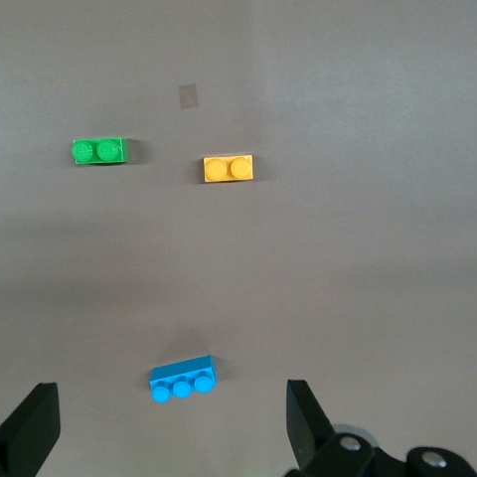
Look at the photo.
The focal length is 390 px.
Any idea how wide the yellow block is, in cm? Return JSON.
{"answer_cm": 3.2}

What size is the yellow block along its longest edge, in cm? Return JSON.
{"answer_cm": 6.1}

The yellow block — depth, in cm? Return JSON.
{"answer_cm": 49.3}

